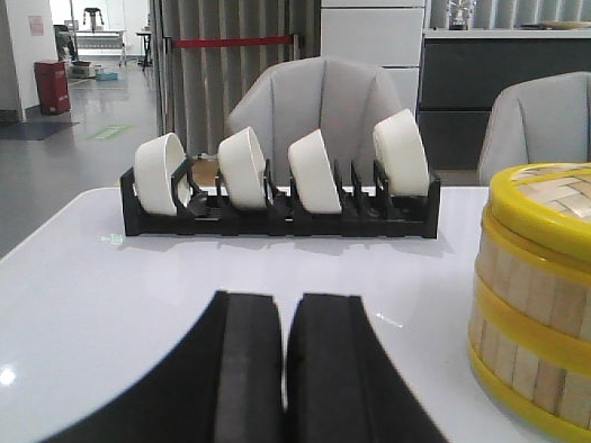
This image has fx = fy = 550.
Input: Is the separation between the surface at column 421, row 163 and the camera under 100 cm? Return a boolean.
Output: True
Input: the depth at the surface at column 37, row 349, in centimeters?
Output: ~47.2 cm
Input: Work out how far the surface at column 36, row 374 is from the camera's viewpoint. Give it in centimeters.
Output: ~43.8 cm
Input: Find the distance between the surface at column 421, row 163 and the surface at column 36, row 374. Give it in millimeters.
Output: ~479 mm
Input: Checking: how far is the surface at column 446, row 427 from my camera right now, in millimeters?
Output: ~386 mm
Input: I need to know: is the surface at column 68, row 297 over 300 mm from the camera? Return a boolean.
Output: True
